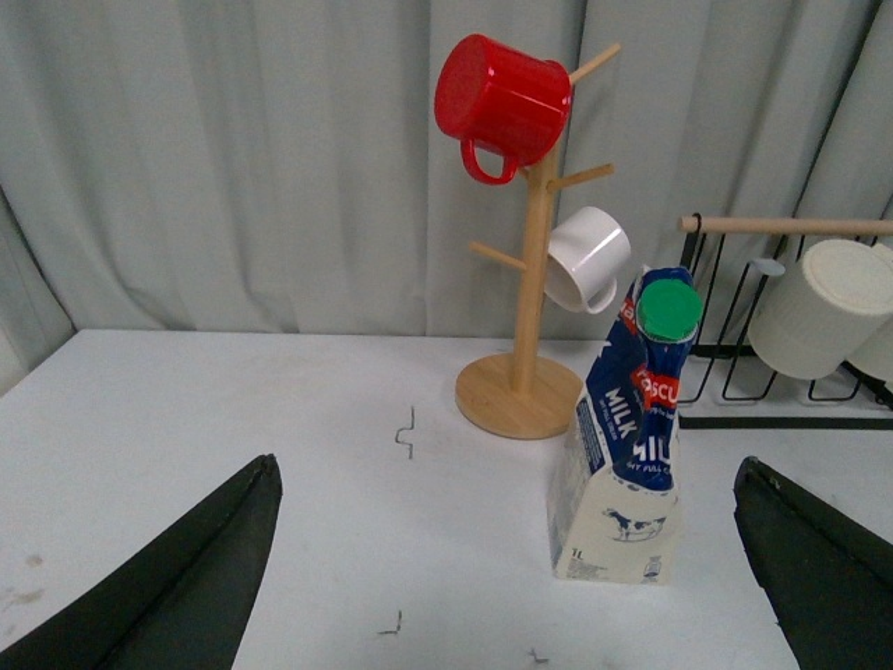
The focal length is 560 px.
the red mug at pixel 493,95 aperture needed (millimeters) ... 90
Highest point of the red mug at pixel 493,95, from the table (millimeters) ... 305
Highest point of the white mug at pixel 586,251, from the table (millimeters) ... 170
